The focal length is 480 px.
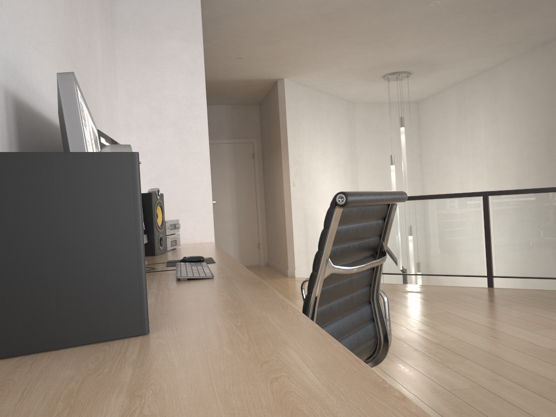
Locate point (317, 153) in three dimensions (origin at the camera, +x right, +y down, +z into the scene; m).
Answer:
(0.59, -0.82, 7.21)

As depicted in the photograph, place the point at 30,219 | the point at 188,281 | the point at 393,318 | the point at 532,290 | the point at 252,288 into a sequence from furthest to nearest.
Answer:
1. the point at 532,290
2. the point at 393,318
3. the point at 188,281
4. the point at 252,288
5. the point at 30,219

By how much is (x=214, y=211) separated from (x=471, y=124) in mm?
4189

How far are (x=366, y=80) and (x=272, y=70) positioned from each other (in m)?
1.56

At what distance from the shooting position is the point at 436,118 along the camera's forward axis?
807 cm

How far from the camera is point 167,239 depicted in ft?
8.88

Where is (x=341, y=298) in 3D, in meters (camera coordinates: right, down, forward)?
(0.19, 0.27, 1.43)

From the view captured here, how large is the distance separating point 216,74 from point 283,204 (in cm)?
194

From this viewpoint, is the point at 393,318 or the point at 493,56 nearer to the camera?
the point at 393,318

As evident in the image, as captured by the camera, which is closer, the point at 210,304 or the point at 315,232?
the point at 210,304

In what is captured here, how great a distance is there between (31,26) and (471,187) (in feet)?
22.7

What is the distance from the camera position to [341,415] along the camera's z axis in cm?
49

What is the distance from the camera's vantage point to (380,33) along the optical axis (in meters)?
4.99

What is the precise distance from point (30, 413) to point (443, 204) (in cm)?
517

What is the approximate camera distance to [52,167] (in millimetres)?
794

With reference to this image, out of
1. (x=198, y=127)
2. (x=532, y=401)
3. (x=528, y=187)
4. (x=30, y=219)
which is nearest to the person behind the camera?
(x=30, y=219)

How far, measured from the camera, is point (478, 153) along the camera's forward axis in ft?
23.0

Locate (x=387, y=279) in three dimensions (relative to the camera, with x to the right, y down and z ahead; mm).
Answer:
(1534, 994, 6753)

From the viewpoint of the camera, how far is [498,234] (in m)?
4.96

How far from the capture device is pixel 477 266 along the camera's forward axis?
16.7 ft

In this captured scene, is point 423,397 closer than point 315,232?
Yes

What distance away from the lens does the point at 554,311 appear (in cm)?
386

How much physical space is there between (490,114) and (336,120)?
2.30 meters
